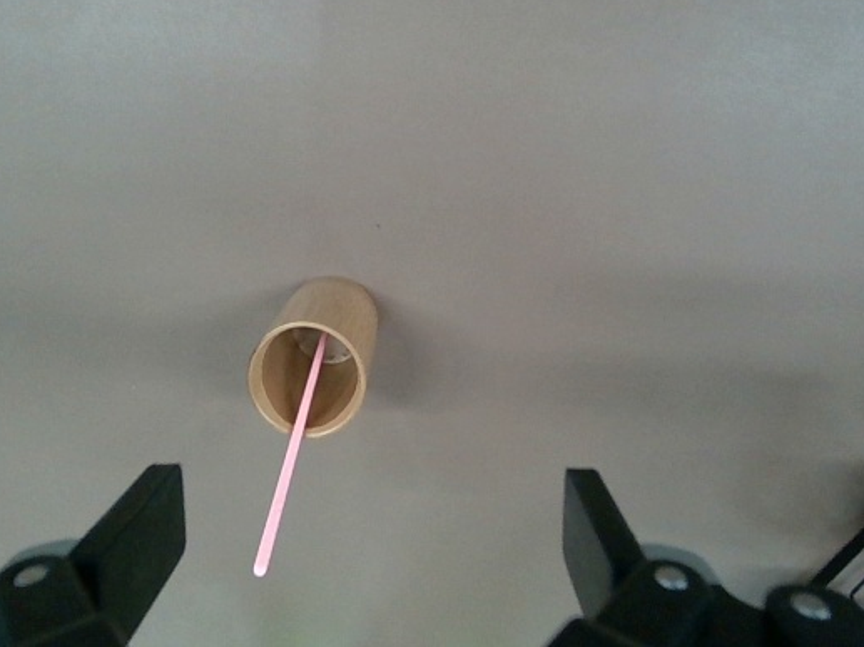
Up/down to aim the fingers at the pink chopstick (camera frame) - down
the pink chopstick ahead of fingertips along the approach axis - 19.8 cm
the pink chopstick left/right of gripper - left
